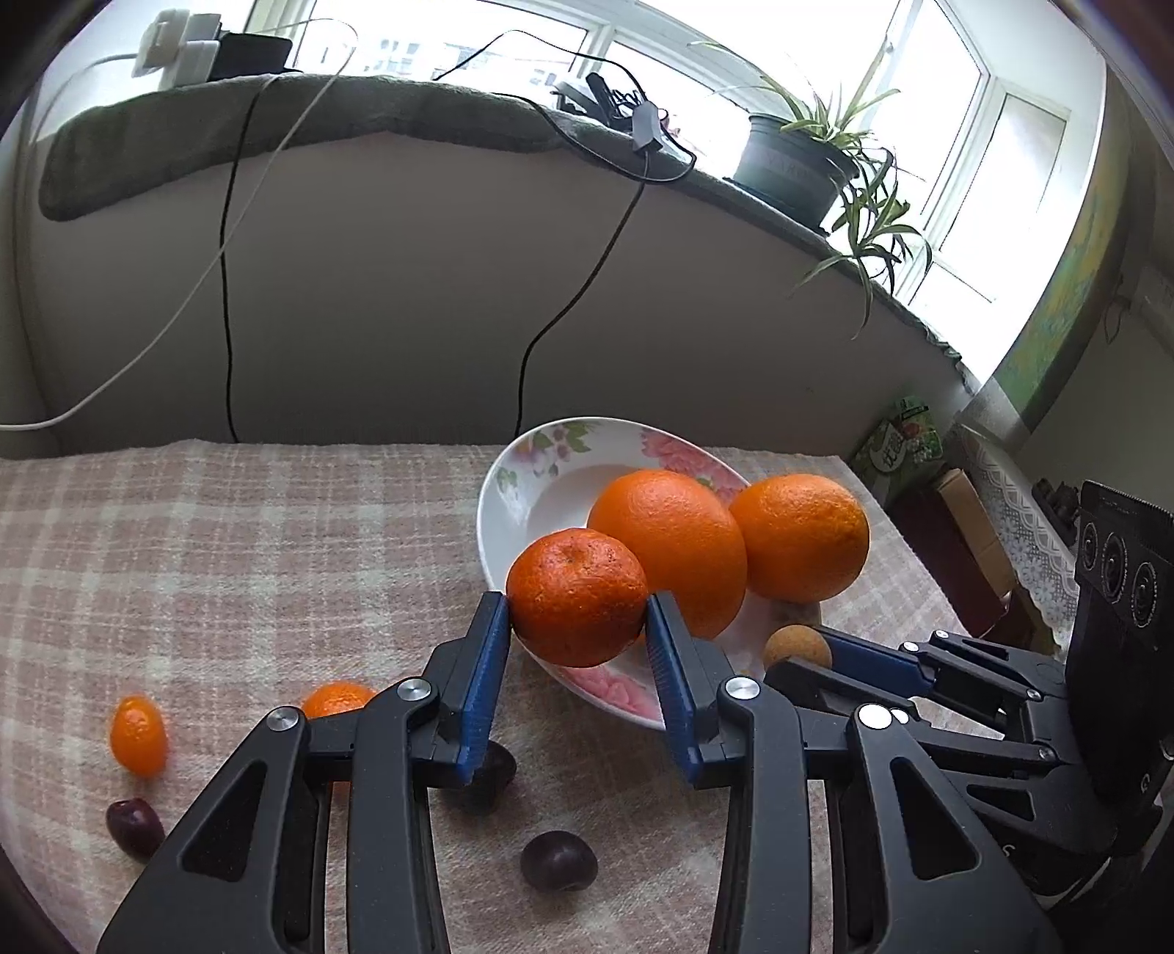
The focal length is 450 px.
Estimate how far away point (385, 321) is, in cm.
29.9
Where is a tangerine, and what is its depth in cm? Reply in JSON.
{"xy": [577, 587], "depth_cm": 11.3}
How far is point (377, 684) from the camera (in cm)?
14.4
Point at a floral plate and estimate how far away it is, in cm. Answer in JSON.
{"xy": [525, 505], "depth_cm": 20.4}
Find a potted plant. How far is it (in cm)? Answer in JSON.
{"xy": [795, 172], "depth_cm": 36.9}
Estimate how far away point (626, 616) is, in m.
0.12
